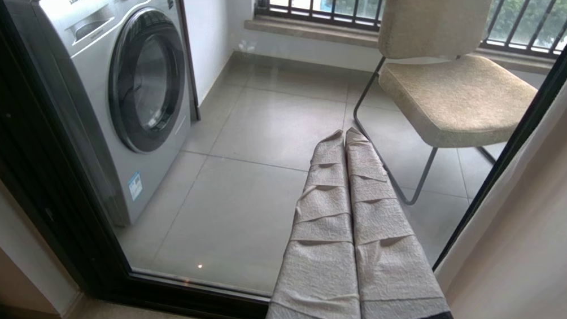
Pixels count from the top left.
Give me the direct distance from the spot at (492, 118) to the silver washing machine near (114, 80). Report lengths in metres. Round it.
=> 1.2
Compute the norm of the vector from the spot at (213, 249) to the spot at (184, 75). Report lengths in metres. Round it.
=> 0.7
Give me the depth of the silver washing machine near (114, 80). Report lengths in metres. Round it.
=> 1.0
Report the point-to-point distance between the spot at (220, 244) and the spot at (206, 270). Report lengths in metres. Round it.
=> 0.1
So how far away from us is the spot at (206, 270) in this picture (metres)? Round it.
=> 1.3
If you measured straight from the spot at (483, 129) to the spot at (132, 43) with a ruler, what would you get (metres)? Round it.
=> 1.2
